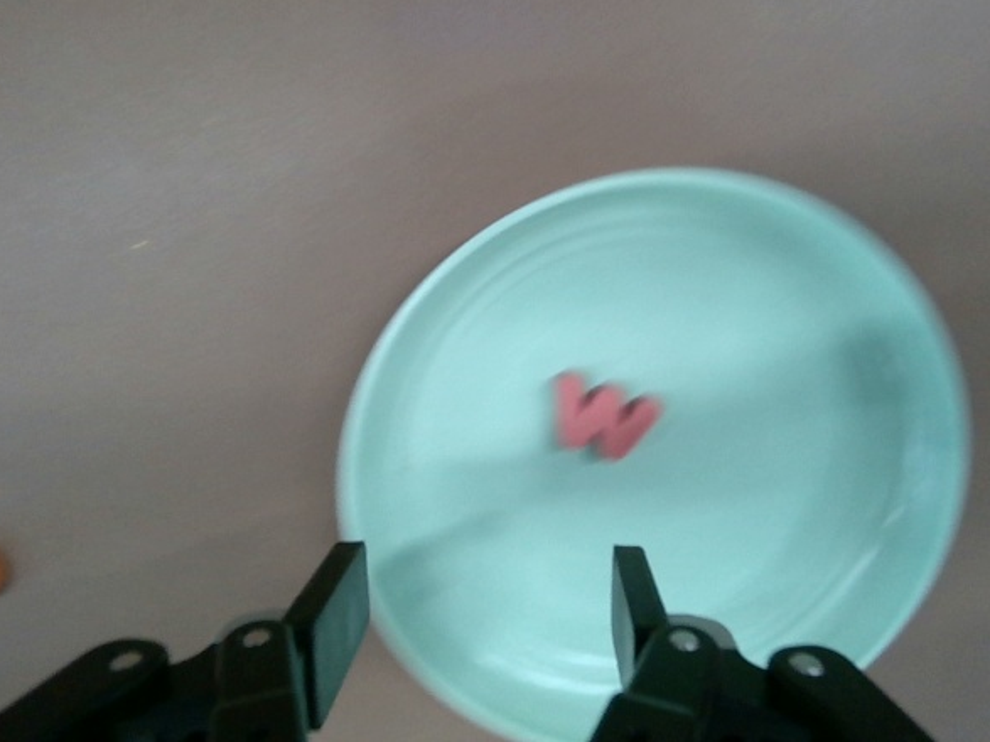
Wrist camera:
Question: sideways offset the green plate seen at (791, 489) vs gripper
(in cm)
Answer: right 10.2

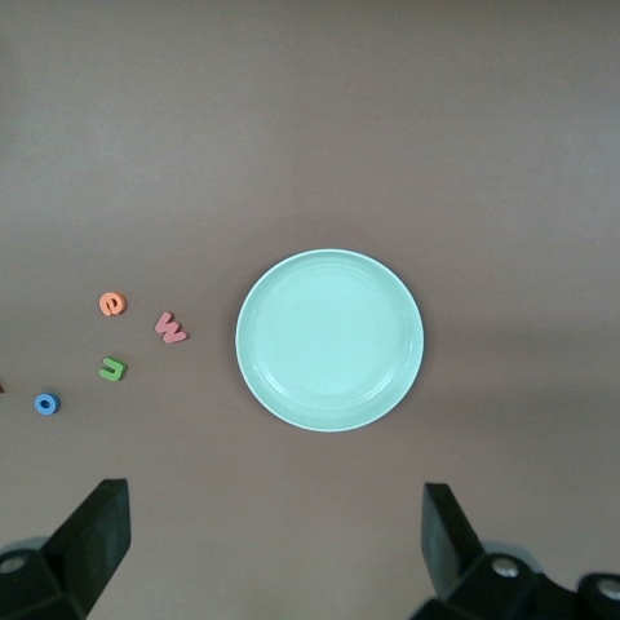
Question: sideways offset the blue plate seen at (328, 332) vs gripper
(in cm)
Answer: right 3.1

